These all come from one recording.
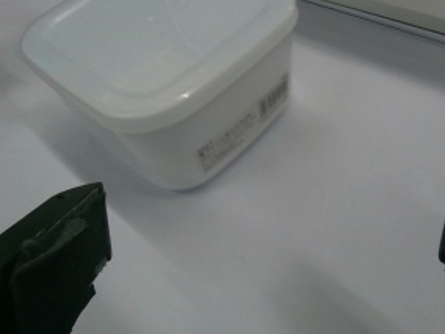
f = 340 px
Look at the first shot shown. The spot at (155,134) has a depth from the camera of 138 mm.
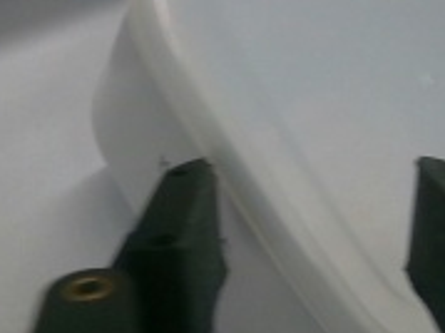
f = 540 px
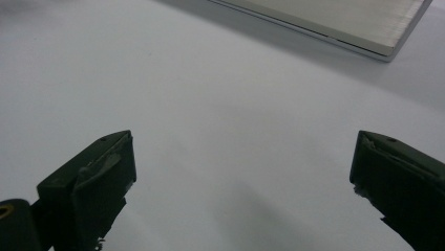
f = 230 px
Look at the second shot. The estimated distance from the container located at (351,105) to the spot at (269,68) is 22 mm.
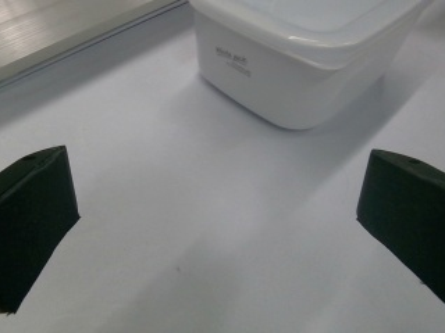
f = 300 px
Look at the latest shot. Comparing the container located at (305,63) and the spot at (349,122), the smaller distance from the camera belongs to the container located at (305,63).
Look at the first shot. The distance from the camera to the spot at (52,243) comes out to 68 mm.
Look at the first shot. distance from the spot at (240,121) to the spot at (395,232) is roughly 89 mm
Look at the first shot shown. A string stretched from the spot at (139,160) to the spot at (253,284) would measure 77 mm.
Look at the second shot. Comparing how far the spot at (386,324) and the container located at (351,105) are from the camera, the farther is the container located at (351,105).
